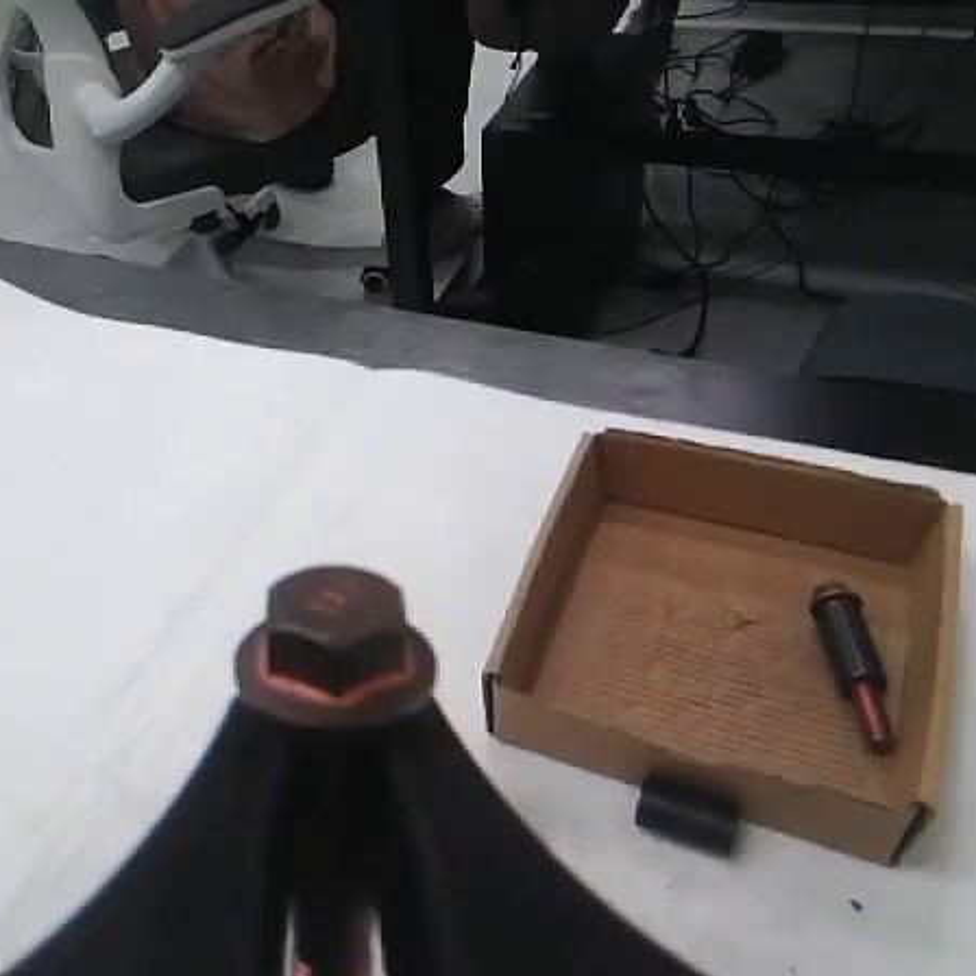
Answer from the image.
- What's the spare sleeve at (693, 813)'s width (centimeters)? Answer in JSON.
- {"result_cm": 2.0}
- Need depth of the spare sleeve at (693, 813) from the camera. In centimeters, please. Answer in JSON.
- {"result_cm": 38.3}
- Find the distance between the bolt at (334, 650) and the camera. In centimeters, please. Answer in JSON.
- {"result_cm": 10.1}
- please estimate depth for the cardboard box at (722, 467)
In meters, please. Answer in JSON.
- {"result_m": 0.485}
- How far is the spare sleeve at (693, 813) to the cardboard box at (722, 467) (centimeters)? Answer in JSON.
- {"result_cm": 16.7}
